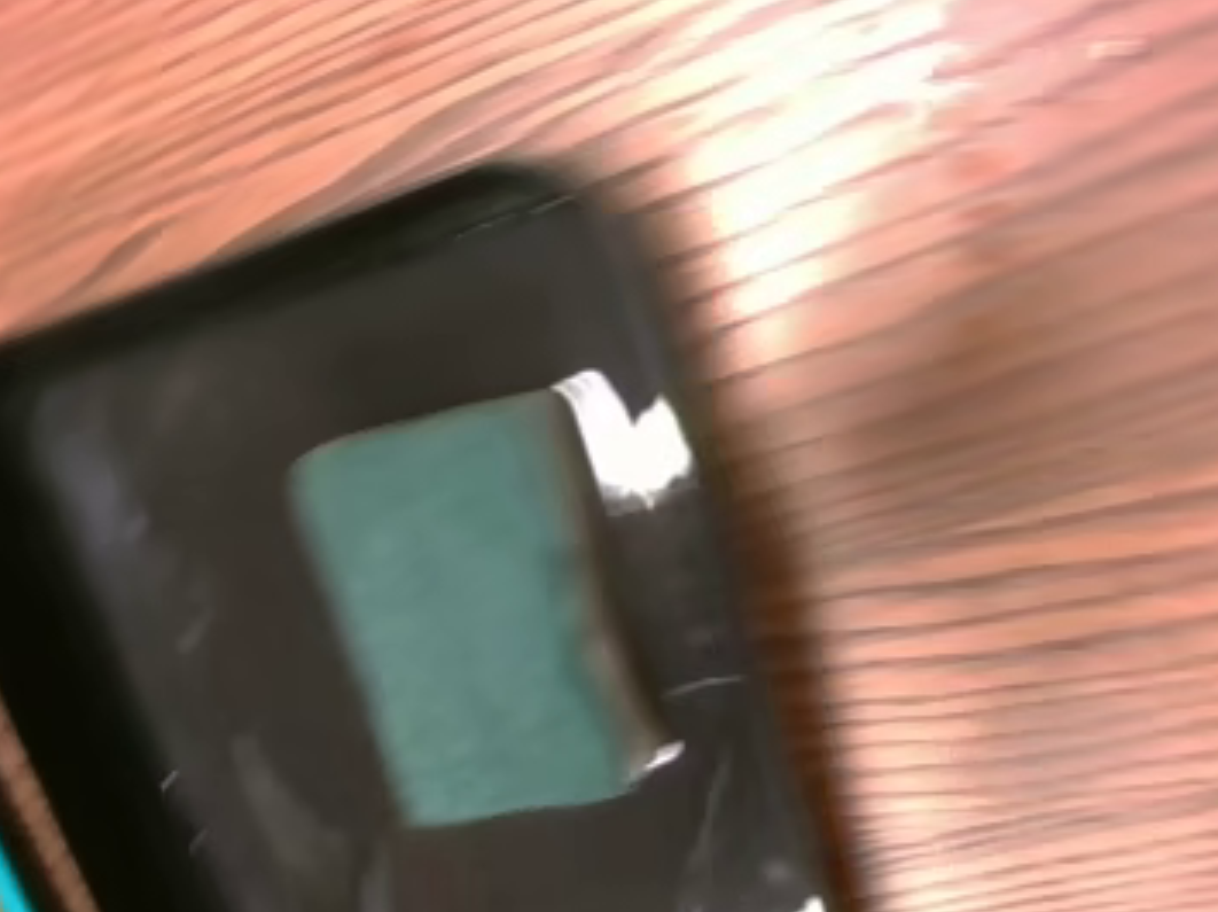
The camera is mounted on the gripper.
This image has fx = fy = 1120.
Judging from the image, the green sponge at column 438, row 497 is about 9.0 centimetres long.
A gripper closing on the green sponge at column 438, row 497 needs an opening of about 5.8 centimetres.
